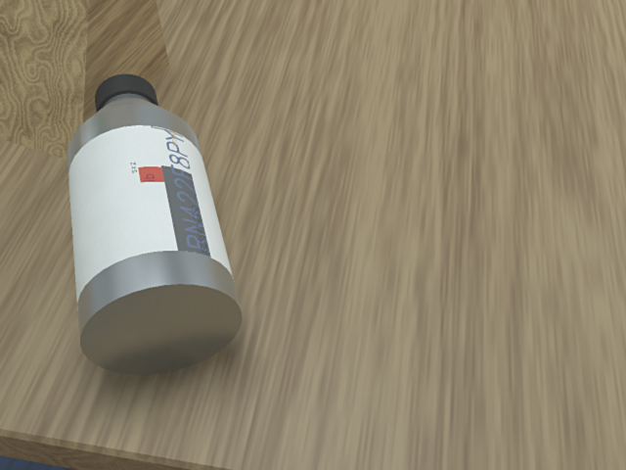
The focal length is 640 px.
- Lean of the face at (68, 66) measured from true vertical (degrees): 30°
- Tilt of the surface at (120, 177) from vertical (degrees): 83°
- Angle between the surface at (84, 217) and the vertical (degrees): 46°
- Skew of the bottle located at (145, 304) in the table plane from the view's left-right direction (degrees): 74°
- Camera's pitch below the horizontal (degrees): 51°
